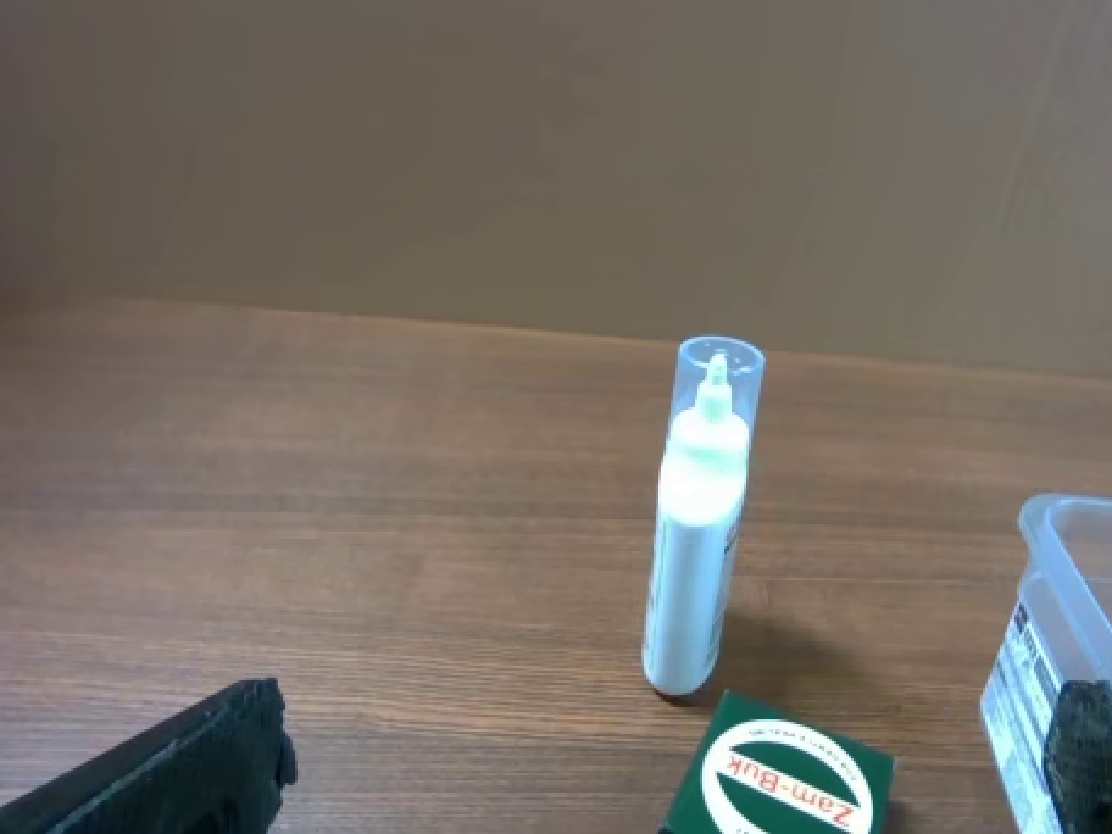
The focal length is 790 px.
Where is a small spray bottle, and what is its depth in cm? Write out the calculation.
Position in the image: (701, 464)
Endpoints: (659, 511), (736, 522)
Apparent span = √((736 - 659)² + (522 - 511)²) = 78 px
Real span ≈ 2.7 cm
Distance = focal length × real span / apparent span = 790 × 2.7 / 78 = 27.3 cm
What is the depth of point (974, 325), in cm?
63.3
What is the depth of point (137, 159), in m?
0.555
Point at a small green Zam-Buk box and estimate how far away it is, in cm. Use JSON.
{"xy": [781, 796], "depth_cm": 25.6}
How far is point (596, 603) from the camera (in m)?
0.362
